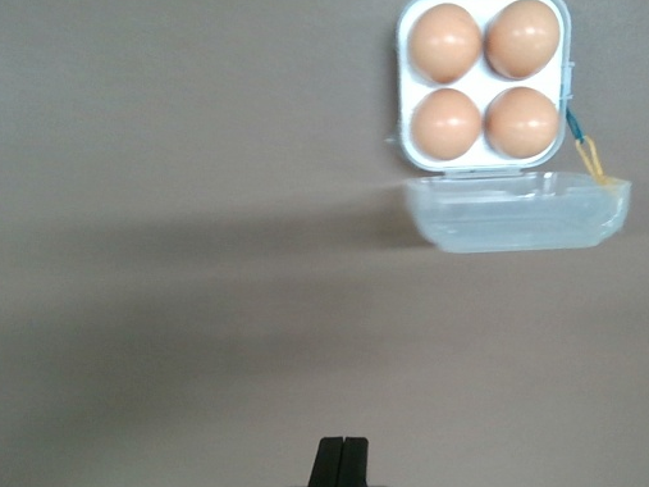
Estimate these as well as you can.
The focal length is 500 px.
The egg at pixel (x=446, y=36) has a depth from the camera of 0.270 m.
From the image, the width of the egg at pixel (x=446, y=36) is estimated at 0.040 m.
